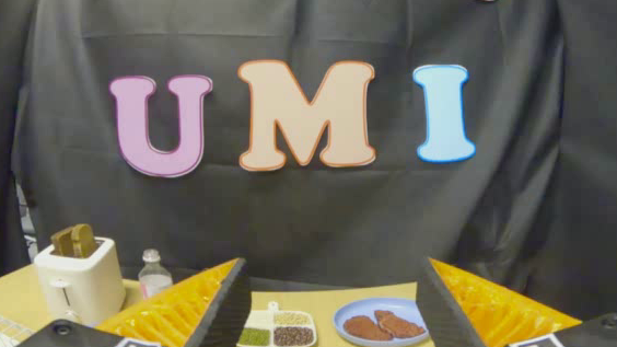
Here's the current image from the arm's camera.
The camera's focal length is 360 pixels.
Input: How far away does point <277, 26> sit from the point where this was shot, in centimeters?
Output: 92.4cm or so.
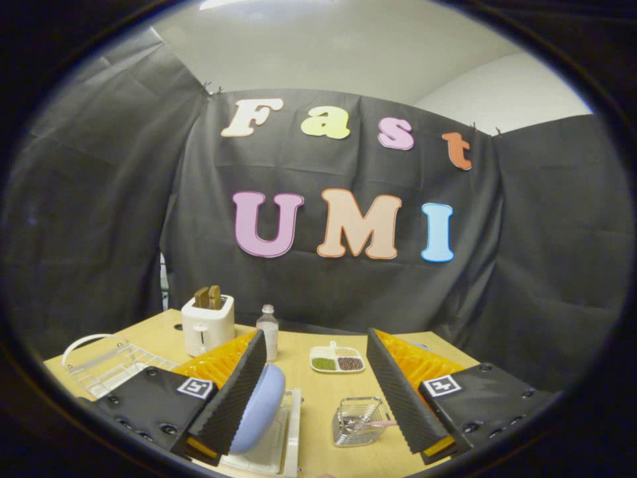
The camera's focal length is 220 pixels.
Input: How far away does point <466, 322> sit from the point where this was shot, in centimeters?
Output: 82.6cm or so.
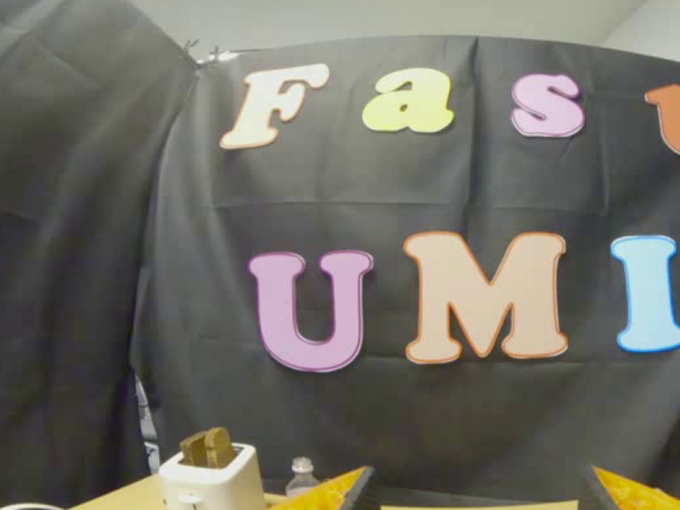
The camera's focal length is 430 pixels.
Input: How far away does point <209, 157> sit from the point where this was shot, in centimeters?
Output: 117.1cm or so.
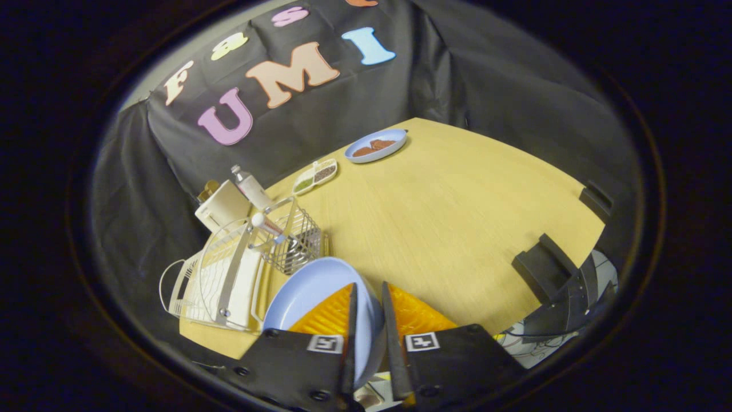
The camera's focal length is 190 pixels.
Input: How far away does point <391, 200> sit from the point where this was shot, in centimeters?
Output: 35.5cm or so.
